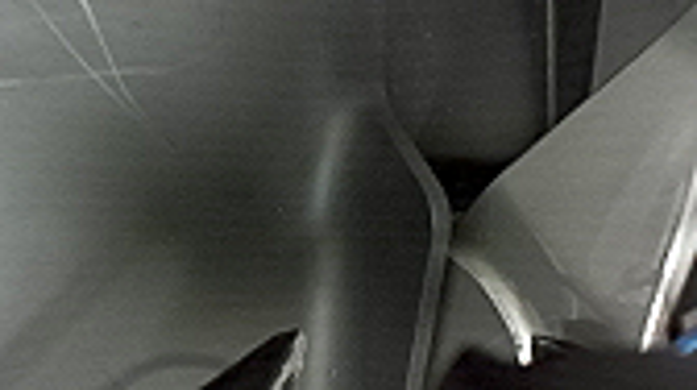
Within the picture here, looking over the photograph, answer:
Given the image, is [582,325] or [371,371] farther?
[371,371]

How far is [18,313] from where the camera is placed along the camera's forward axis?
0.12m

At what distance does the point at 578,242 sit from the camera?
0.13 metres

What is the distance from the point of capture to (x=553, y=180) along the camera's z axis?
13.8 centimetres

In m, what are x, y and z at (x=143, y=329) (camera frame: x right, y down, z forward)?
(-0.074, 0.046, 0.137)

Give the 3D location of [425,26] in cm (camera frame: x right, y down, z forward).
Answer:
(4.9, -10.8, 22.5)

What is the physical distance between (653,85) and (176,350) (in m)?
0.19

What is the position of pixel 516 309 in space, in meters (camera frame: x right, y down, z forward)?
(0.068, 0.041, 0.146)

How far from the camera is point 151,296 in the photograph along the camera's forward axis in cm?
13.8

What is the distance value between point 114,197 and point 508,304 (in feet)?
0.50

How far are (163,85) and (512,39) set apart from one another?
0.24 metres

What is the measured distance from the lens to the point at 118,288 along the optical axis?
0.432ft

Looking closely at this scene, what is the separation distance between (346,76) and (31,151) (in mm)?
120

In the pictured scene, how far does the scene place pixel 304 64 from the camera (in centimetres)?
15.9

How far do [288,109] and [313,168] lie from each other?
0.090 ft

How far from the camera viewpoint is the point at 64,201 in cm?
12.0

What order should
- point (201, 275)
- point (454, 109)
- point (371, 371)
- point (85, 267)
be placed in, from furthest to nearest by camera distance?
point (454, 109) > point (371, 371) > point (201, 275) > point (85, 267)

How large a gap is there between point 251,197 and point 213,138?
0.03 meters

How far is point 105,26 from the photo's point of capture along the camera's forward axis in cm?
12.0

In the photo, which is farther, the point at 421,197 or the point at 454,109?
the point at 454,109

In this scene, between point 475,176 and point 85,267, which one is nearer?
point 85,267

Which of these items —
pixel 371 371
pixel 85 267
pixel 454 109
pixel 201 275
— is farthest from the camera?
pixel 454 109

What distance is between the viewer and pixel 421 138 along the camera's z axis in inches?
9.30
